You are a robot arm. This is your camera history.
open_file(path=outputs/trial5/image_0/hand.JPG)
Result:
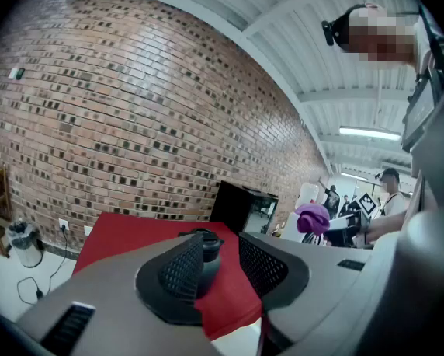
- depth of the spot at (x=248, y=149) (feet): 4.1
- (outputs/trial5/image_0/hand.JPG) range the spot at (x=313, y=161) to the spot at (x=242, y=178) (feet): 8.7
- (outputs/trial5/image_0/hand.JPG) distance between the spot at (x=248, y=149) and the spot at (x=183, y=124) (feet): 2.4
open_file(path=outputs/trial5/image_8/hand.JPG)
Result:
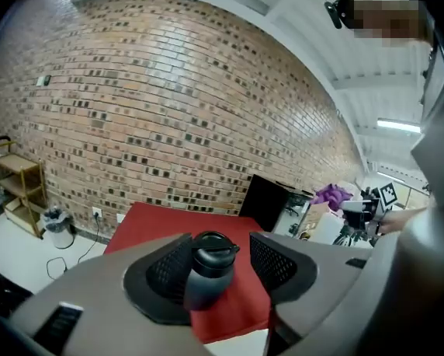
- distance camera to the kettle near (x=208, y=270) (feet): 0.6
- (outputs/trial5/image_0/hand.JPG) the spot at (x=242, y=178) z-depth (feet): 4.2
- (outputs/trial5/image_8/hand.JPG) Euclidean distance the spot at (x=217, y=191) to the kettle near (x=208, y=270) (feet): 2.7
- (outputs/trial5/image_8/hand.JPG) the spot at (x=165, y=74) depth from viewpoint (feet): 1.9
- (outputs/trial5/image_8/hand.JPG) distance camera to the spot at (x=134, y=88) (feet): 1.8
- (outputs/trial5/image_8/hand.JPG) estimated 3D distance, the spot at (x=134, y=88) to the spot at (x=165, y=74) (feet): 0.8
